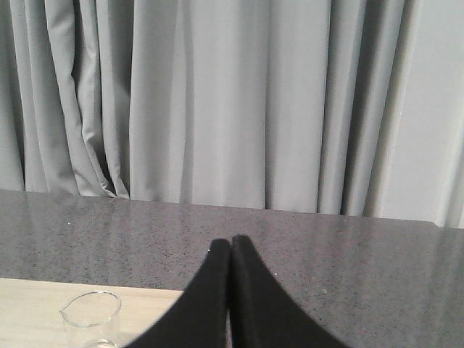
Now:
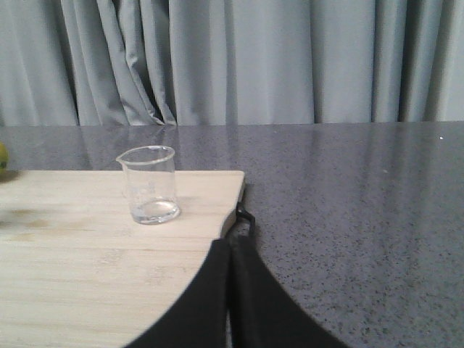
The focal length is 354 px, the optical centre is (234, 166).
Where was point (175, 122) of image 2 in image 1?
[127, 195]
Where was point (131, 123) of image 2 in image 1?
[81, 193]
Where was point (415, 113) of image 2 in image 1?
[356, 205]
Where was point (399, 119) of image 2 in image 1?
[341, 212]
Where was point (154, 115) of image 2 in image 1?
[106, 188]
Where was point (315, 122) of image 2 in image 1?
[266, 207]
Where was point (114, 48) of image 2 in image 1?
[71, 122]
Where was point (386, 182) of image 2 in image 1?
[324, 308]
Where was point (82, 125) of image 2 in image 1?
[28, 190]
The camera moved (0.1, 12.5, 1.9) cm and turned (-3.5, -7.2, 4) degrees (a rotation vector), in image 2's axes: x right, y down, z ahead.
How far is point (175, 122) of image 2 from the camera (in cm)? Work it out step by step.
Match in image 1: (127, 195)
Lens distortion: small
Without the rotation = (127, 195) rotated by (3.5, 7.2, -4) degrees = (176, 178)
Disparity in y = 178 - 122 = 56 px
Pixels from centre = 178 - 166 = 12 px
Depth = (focal length · move down - pixels from centre · move ahead) / disparity = (354 · 12.5 - 12 · 1.9) / 56 = (4425 - 22.8) / 56 = 4402.2 / 56 = 78.6 cm
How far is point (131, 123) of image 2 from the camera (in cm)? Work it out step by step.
Match in image 1: (81, 193)
Lens distortion: small
Without the rotation = (81, 193) rotated by (3.5, 7.2, -4) degrees = (133, 179)
Disparity in y = 179 - 123 = 56 px
Pixels from centre = 179 - 166 = 13 px
Depth = (focal length · move down - pixels from centre · move ahead) / disparity = (354 · 12.5 - 13 · 1.9) / 56 = (4425 - 24.7) / 56 = 4400.3 / 56 = 78.6 cm
